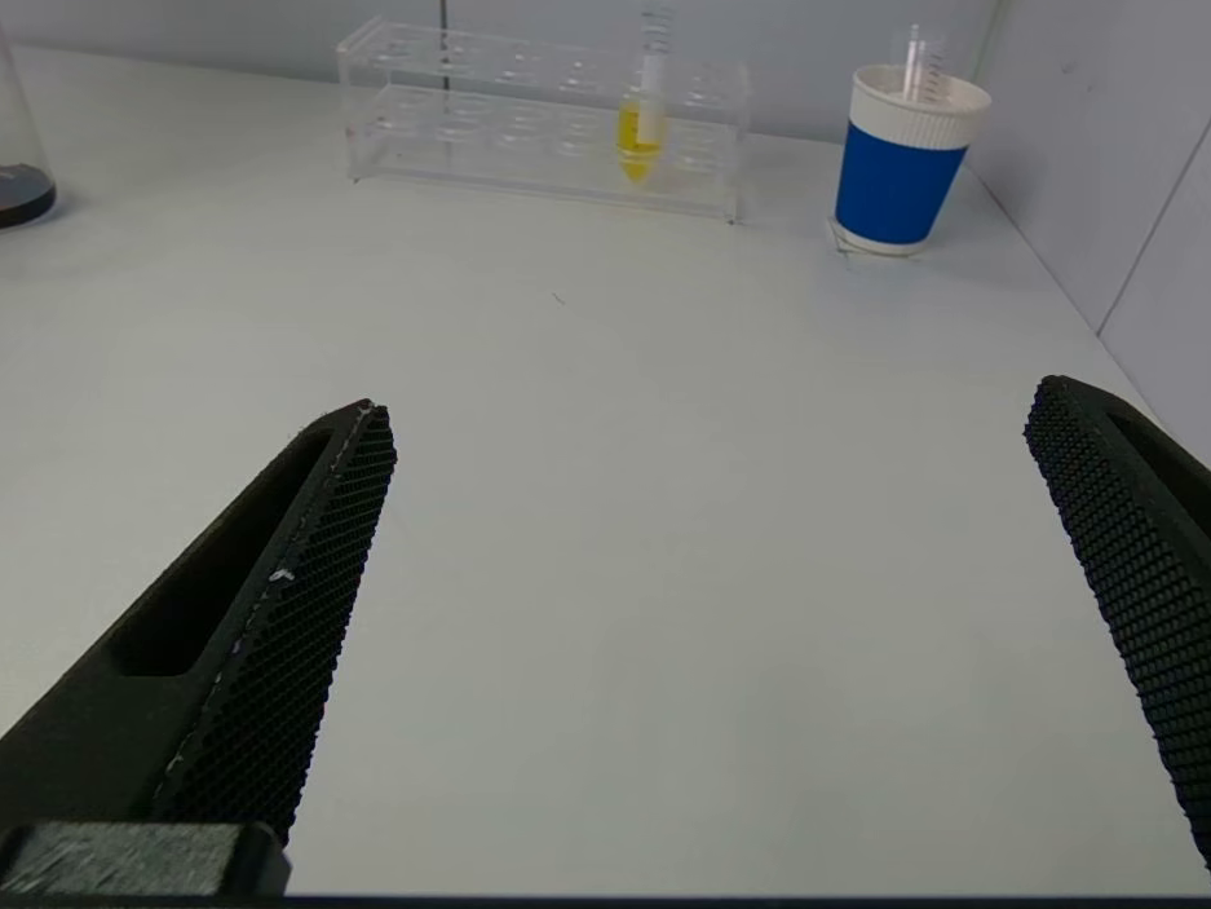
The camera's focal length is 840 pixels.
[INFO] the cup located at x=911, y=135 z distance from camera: 455 millimetres
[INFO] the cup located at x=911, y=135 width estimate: 63 millimetres
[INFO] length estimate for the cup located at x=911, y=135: 90 millimetres
